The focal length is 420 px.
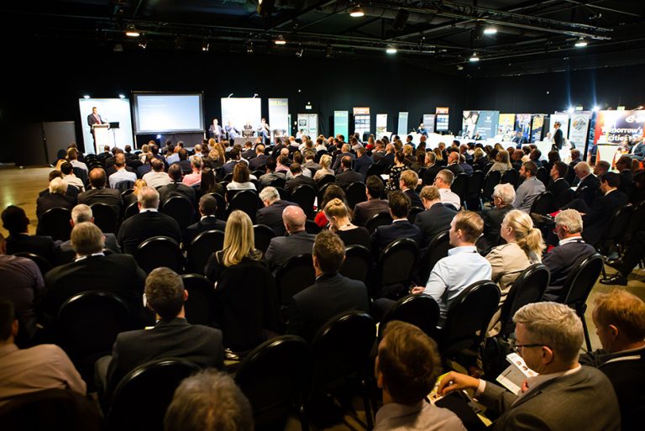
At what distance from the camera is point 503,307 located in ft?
10.7

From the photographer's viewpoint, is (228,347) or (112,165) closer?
(228,347)

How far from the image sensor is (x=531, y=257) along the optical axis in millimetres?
3607

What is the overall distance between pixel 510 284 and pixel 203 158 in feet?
23.3

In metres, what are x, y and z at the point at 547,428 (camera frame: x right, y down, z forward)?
(0.84, 0.80, 1.59)

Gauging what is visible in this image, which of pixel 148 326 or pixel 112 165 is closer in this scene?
pixel 148 326

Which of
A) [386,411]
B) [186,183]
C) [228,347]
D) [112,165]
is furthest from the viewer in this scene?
[112,165]

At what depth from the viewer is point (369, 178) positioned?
17.9 ft

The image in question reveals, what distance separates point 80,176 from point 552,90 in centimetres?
2008

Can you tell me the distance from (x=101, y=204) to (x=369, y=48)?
14.6m

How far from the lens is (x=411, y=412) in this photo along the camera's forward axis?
4.99 feet

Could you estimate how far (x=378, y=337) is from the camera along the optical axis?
8.94 ft

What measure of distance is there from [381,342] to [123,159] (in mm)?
7681

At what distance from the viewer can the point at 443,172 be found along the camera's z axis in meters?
6.13

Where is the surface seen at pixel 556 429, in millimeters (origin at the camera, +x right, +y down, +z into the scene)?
(874, 800, 1586)

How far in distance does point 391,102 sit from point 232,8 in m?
11.7

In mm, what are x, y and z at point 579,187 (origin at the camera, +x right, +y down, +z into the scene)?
(4428, -478, 7328)

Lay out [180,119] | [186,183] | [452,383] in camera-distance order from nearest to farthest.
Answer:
1. [452,383]
2. [186,183]
3. [180,119]

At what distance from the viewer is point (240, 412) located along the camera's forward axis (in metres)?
1.17

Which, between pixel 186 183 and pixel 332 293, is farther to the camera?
pixel 186 183

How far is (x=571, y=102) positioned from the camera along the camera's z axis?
1920 cm

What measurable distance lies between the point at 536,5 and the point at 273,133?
1184 cm

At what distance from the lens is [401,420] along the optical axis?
4.95 ft
